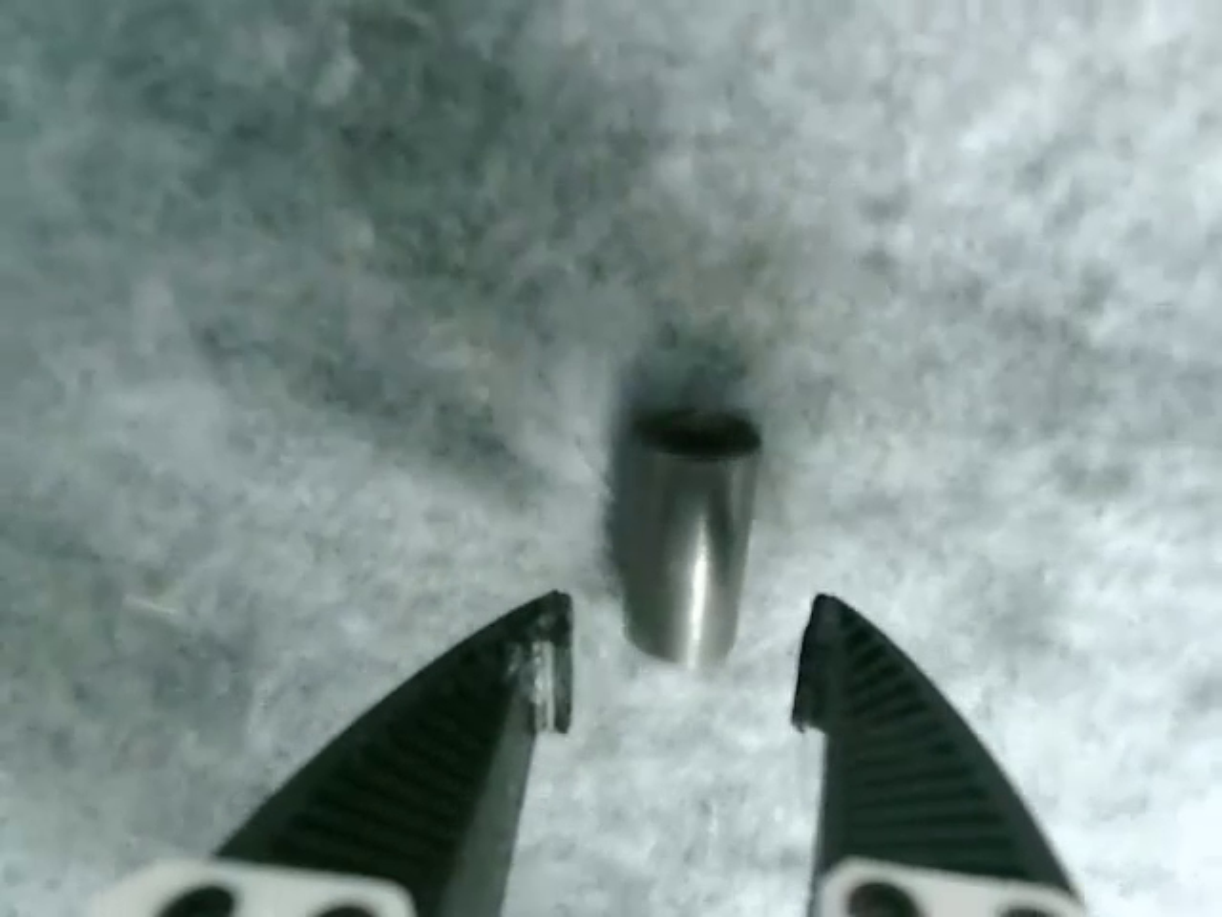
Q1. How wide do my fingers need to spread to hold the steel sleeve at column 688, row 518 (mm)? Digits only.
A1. 21

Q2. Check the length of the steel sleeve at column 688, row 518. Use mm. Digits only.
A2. 38

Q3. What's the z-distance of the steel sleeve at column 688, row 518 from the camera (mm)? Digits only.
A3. 121

